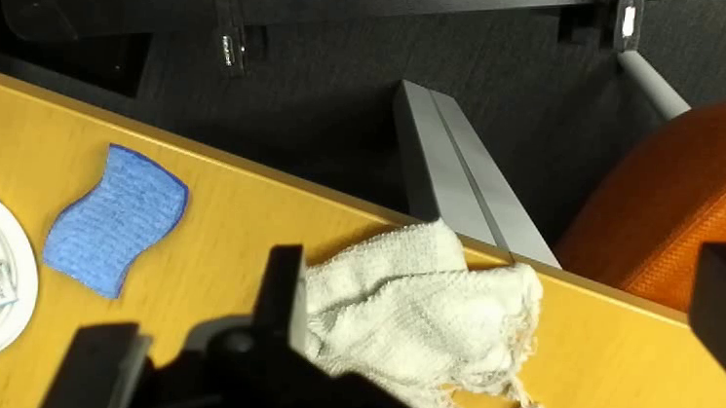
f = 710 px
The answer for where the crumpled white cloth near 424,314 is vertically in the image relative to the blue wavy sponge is down.
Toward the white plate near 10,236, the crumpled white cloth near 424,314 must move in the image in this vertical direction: up.
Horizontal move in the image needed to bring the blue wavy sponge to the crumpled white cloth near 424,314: right.
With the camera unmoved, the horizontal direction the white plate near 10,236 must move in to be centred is right.
